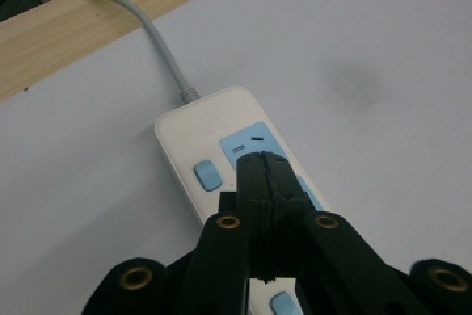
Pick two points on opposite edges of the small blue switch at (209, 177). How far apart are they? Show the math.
Actual size ≈ 1.8 cm
Endpoints: (200, 161), (215, 188)
Size in pixels = √((215 − 200)² + (188 − 161)²) = 31 px
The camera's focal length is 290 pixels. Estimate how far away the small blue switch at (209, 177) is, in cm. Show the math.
Depth = focal length × actual size ÷ size in pixels = 290 × 1.8 ÷ 31 = 16.8 cm
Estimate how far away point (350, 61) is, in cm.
25.4
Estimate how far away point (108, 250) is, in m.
0.173
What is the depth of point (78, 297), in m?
0.163
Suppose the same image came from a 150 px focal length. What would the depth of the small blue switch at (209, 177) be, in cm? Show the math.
Depth = focal length × actual size ÷ size in pixels = 150 × 1.8 ÷ 31 = 8.7 cm
